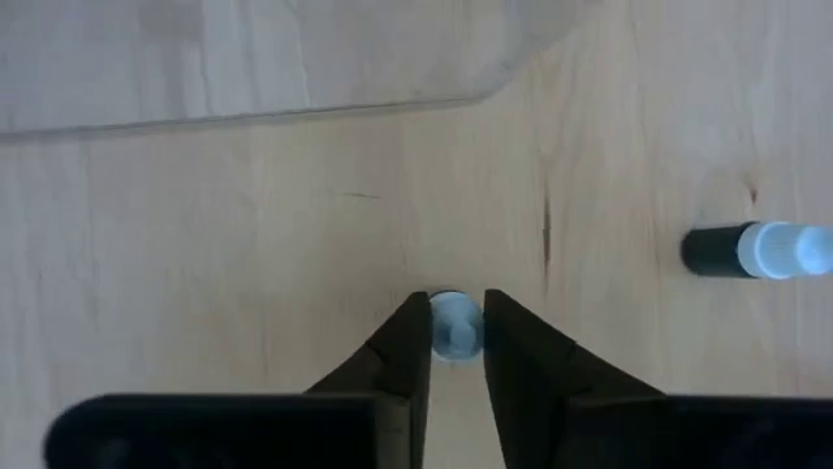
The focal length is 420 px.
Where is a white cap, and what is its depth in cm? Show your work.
Location: (785, 249)
Endpoints: (785, 223), (785, 278)
Size in the image = 278 − 223 = 55 px
Actual size ≈ 1.7 cm
Depth = focal length × actual size / size in the image = 420 × 1.7 / 55 = 13.0 cm
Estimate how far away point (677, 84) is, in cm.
16.3
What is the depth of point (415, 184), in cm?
14.4
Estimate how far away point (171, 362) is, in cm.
12.8
